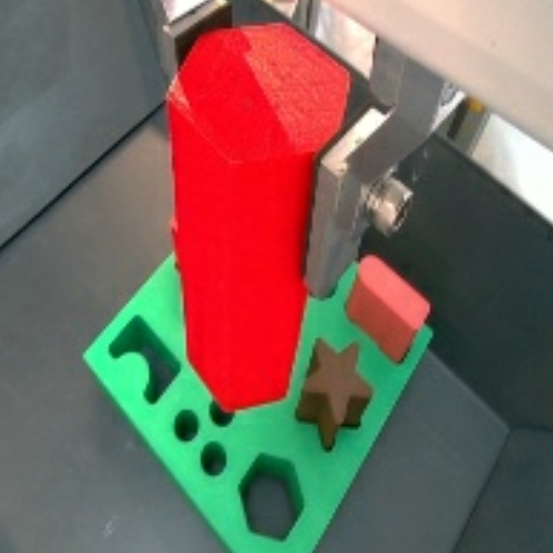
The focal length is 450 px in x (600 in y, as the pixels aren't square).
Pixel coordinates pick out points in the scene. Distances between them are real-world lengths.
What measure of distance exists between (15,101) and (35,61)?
43mm

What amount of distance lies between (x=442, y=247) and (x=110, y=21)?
0.435m

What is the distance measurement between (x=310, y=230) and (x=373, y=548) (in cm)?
32.6

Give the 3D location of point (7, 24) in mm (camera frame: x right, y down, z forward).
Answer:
(-300, -211, 475)

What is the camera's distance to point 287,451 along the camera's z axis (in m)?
0.373

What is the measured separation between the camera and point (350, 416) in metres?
0.372

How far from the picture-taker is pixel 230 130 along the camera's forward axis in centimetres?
12.3

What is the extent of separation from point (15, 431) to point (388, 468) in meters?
0.354

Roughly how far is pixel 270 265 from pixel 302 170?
0.030m

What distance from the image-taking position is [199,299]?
0.541 ft

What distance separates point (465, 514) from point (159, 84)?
507 millimetres

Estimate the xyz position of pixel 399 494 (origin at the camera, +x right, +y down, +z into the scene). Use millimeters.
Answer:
(112, 150, 416)

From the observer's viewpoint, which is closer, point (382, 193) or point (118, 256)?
point (382, 193)

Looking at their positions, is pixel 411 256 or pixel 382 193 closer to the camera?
pixel 382 193

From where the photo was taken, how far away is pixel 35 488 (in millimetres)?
387

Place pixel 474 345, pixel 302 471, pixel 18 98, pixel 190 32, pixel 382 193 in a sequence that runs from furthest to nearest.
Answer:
pixel 18 98 > pixel 474 345 > pixel 302 471 > pixel 190 32 > pixel 382 193

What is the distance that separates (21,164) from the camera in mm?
486

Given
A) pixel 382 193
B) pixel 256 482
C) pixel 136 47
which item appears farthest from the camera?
pixel 136 47

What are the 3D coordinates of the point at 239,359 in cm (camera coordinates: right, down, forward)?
(-1.5, 2.4, 17.3)

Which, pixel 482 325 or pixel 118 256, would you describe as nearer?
pixel 482 325

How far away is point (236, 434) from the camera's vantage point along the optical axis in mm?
374

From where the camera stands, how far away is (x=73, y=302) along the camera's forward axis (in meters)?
0.464

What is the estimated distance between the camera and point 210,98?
0.426 ft
